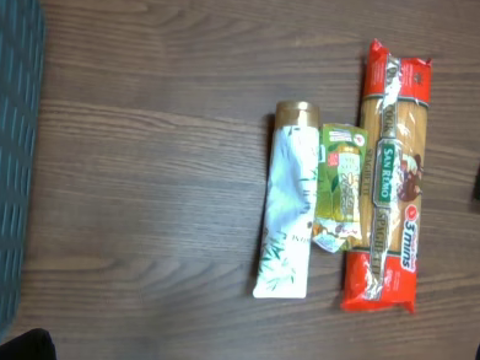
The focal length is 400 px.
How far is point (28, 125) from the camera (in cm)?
35.1
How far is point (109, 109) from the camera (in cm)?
42.9
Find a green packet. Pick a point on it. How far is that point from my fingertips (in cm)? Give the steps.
Where the fingertips would meet: pixel (254, 352), depth ≈ 9.5 cm
Green packet: pixel (336, 234), depth ≈ 42.7 cm
Forward = object depth - fingertip depth = 42.7 - 9.5 = 33.2 cm
Right of the fingertips ≈ 8.5 cm
Down from the fingertips ≈ -0.9 cm
Distance = √(forward² + right² + down²) = √(33.2² + 8.5² + (-0.9)²) = 34.3 cm
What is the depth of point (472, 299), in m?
0.504
